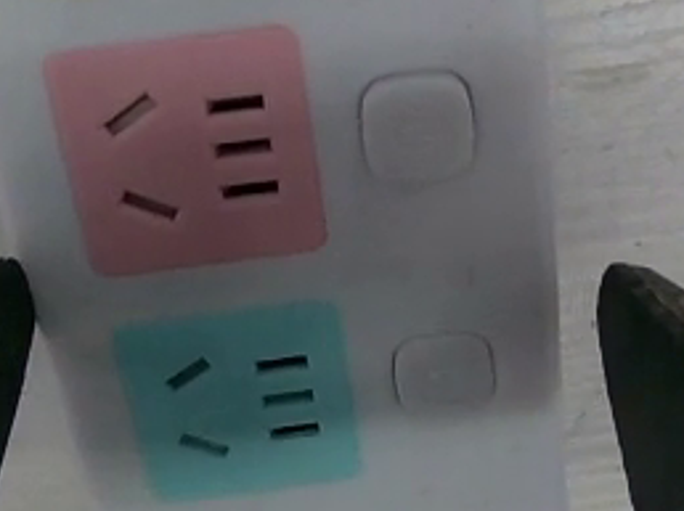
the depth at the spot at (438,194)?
about 5.5 in
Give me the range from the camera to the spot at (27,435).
about 7.9 in
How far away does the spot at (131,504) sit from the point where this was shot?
about 6.2 in
